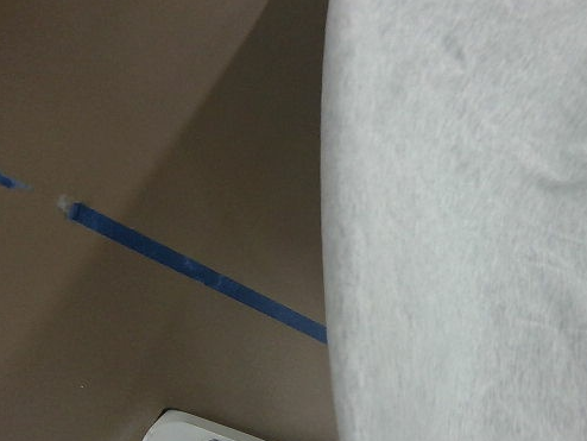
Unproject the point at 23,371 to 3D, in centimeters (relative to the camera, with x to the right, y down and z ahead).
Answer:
(-14.6, 8.2, 30.2)

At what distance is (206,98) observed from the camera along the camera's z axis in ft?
0.978

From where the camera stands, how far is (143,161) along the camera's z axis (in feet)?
0.974

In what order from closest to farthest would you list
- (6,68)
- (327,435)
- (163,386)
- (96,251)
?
1. (6,68)
2. (96,251)
3. (163,386)
4. (327,435)

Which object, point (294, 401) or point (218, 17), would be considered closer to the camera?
point (218, 17)

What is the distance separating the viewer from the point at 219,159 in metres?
0.304

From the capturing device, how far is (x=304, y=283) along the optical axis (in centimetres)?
32.8

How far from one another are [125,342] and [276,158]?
0.133 m

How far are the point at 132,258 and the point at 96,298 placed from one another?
30 millimetres

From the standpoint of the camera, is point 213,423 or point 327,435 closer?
point 213,423

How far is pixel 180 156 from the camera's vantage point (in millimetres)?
300

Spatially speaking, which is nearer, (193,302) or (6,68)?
(6,68)

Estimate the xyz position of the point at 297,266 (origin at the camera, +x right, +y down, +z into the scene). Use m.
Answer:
(0.003, 0.027, 0.325)

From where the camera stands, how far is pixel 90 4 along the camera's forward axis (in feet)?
0.908

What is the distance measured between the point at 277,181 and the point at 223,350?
0.104 metres

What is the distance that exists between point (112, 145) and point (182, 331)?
109mm

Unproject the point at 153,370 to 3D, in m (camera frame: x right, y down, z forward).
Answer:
(-0.080, 0.086, 0.318)

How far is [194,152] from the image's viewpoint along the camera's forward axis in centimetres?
30.1

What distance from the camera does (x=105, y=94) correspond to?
0.938 feet

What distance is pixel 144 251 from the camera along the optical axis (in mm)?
304

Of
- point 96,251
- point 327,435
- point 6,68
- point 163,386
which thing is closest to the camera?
point 6,68

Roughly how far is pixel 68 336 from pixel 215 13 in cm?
18.9

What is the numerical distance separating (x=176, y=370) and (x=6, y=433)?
0.316 feet
